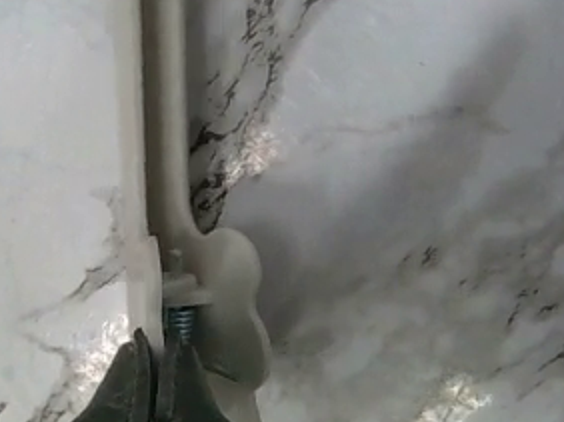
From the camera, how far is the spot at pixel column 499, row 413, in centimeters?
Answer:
16.6 cm
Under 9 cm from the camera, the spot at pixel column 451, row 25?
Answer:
no
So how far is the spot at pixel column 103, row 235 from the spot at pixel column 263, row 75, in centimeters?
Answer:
5.3 cm
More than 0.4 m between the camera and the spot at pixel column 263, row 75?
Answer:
no
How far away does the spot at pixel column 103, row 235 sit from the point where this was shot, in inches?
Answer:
7.1 in
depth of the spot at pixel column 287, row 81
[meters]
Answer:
0.162 m
